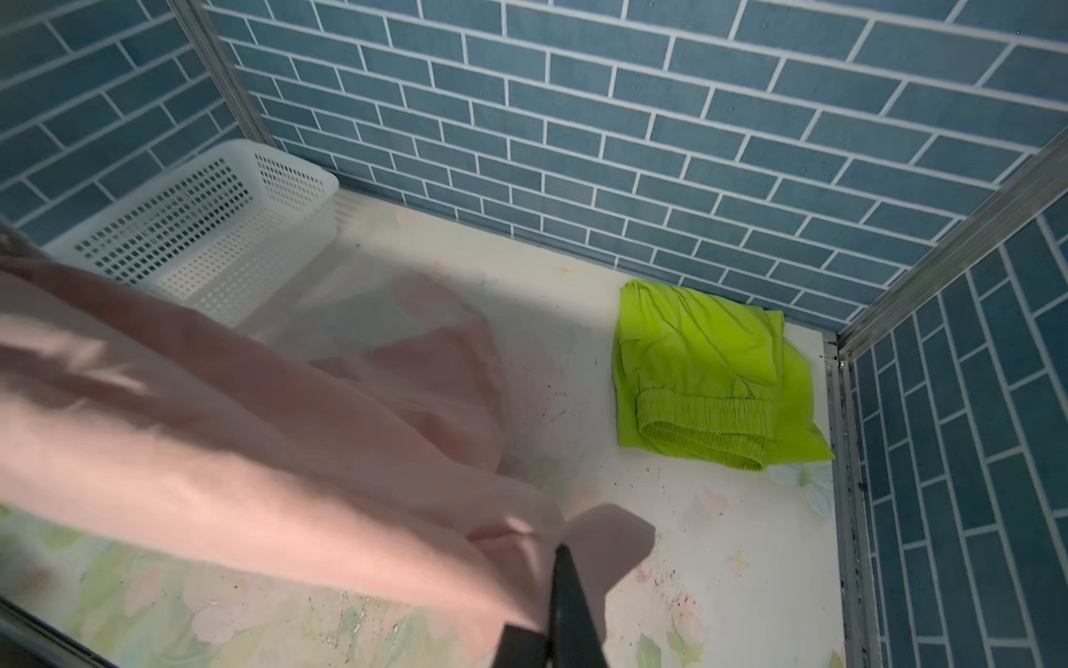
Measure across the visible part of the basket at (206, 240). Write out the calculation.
Actual span ~ 26.2 cm
Edge pixels: (165, 173), (250, 313)
Apparent span = sqrt((250 - 165)**2 + (313 - 173)**2) = 164 px
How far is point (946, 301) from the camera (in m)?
0.513
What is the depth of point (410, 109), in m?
0.643
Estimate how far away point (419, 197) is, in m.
0.785
